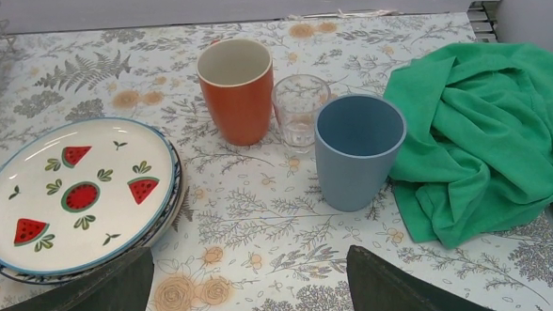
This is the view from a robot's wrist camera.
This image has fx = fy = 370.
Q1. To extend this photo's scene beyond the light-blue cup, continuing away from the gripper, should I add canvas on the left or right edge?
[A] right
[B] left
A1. A

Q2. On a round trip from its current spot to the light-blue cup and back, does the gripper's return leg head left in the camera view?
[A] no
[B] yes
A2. B

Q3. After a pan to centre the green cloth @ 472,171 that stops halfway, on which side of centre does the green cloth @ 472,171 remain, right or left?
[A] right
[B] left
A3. A

